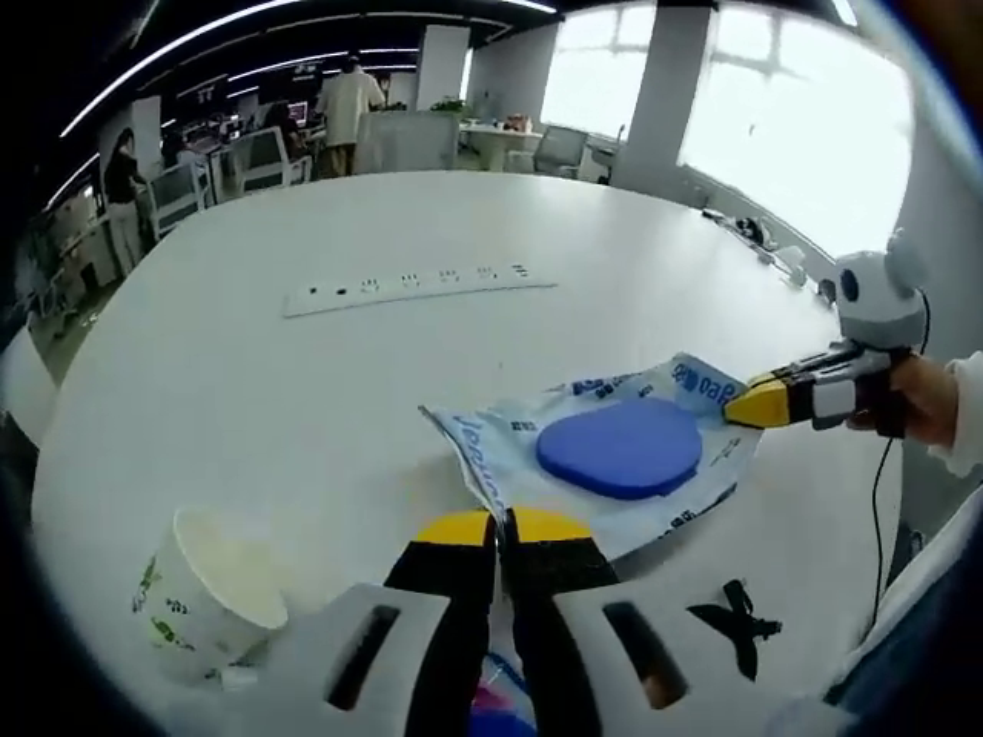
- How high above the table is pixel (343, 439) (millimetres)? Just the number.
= 0
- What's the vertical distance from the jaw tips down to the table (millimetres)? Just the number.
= 51
